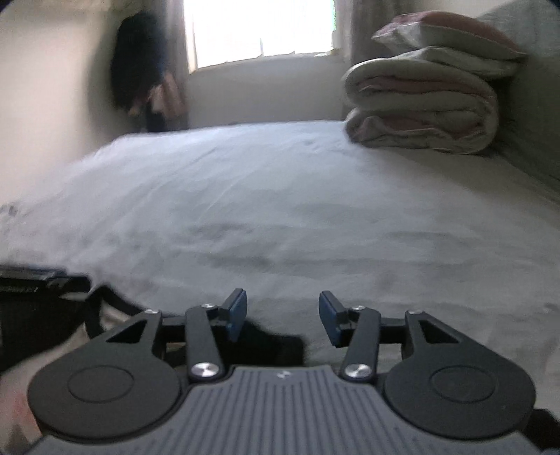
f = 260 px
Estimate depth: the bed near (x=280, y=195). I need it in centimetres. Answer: 40.6 centimetres from the camera.
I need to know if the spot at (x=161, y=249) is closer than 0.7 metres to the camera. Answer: yes
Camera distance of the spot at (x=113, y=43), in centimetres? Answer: 158.8 centimetres.
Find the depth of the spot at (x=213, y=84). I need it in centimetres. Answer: Close to 206.0 centimetres.
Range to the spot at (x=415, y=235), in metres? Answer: The depth is 0.278 metres.
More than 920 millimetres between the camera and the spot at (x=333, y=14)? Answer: yes
